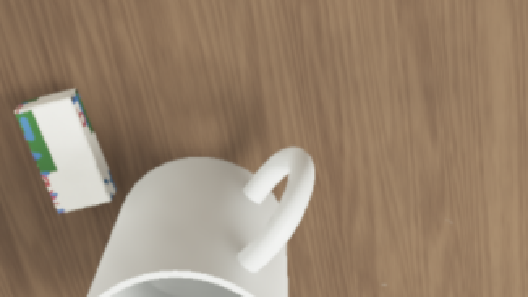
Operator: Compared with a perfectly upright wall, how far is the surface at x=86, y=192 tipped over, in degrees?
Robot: 90 deg.
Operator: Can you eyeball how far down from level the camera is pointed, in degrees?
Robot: 66 deg.
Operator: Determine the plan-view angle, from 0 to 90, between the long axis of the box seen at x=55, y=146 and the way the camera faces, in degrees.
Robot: 16 deg.
